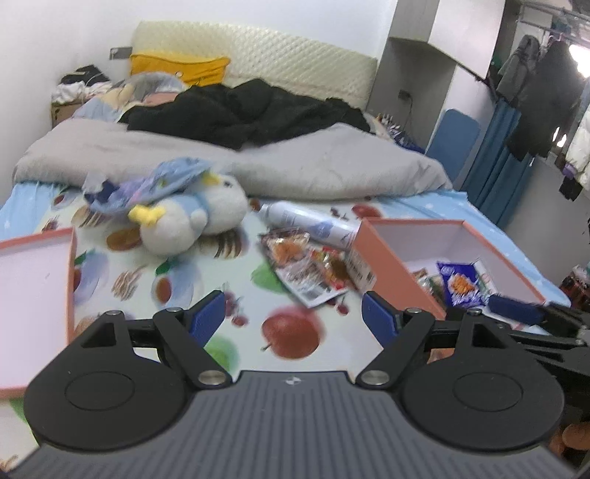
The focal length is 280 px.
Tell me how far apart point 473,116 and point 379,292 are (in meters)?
2.329

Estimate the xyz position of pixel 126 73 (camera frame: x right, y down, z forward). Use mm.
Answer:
(-1215, -1138, 1467)

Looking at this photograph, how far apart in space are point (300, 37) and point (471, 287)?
6.330ft

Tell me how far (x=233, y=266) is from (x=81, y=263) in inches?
11.40

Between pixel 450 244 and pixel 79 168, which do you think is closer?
pixel 79 168

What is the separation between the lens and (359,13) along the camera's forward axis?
1.632 meters

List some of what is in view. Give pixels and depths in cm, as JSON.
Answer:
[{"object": "fruit-print sheet", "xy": [177, 280], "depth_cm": 42.4}, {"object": "box lid", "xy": [68, 280], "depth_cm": 30.5}]

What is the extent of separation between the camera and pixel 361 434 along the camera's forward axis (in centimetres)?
4.2

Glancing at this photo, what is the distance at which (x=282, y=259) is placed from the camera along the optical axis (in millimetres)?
514

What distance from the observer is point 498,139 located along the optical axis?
1.983 m

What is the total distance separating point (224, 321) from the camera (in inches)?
15.20

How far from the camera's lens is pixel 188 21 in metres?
1.350

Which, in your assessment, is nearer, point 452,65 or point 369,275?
point 369,275

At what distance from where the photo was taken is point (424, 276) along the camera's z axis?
0.529m

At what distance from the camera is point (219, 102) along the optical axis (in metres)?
0.791

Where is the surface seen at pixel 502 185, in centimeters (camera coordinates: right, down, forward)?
(190.2, -42.6, 201.0)

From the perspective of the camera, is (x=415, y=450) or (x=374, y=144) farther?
(x=374, y=144)

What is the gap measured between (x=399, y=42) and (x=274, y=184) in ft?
6.637
